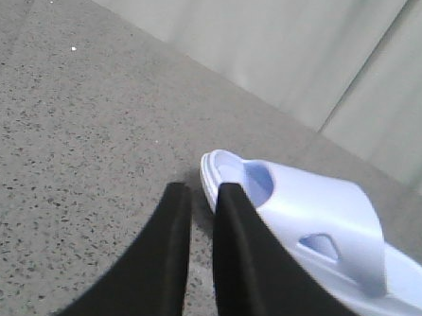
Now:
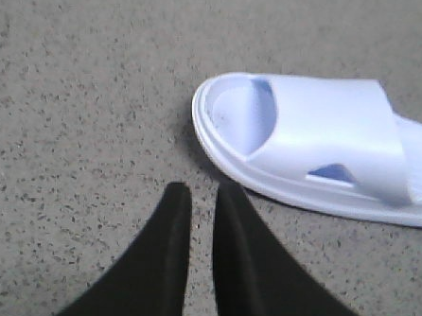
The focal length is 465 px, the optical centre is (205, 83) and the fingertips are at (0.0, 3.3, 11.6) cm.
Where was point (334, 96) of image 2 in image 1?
[320, 185]
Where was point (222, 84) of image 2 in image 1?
[223, 157]
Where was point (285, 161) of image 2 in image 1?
[278, 225]
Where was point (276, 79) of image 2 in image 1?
[271, 164]
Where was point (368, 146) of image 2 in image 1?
[352, 224]
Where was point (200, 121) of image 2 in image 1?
[208, 172]
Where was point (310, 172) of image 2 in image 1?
[301, 240]
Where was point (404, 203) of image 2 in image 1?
[379, 292]
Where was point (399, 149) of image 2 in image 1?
[380, 235]
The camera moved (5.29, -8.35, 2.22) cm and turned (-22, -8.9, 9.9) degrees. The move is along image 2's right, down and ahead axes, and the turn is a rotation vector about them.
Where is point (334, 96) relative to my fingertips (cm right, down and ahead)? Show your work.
Match in image 1: (320, 185)
Lens distortion: small
With the camera's turn undone = (320, 185) rotated by (22, 8.9, -9.9) degrees = (402, -24)
Parallax in y = -24 - 96 = -120 px
Pixels from centre = -24 - 83 = -107 px
Depth = (focal length · move down - pixels from centre · move ahead) / parallax = (465 · (-8.35) - (-107) · 2.22) / (-120) = (-3882.75 - (-237.54)) / (-120) = -3645.21 / (-120) = 30.4 cm
Right of the camera = (x - centre x) · depth / focal length = (334 - 205) · 30.4 / 465 = 8.4 cm
Down from the camera = (y - centre y) · depth / focal length = (96 - 83) · 30.4 / 465 = 0.8 cm
Offset = (right, down, depth) - fingertips = (8.4, 0.8, 30.4) - (0.0, 3.3, 11.6) = (8.4, -2.5, 18.8) cm
Between the fingers? no
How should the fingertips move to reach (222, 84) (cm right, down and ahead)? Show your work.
Match in image 1: (223, 157)
Lens distortion: small
With the camera's turn undone = (223, 157) rotated by (22, 8.9, -9.9) degrees = (295, -35)
Parallax in y = -35 - 84 = -119 px
Pixels from centre = -35 - 83 = -118 px
Depth = (focal length · move down - pixels from centre · move ahead) / parallax = (465 · (-8.35) - (-118) · 2.22) / (-119) = (-3882.75 - (-261.96)) / (-119) = -3620.79 / (-119) = 30.4 cm
Right of the camera = (x - centre x) · depth / focal length = (222 - 205) · 30.4 / 465 = 1.1 cm
Down from the camera = (y - centre y) · depth / focal length = (84 - 83) · 30.4 / 465 = 0.1 cm
Offset = (right, down, depth) - fingertips = (1.1, 0.1, 30.4) - (0.0, 3.3, 11.6) = (1.1, -3.2, 18.8) cm
Between the fingers? no
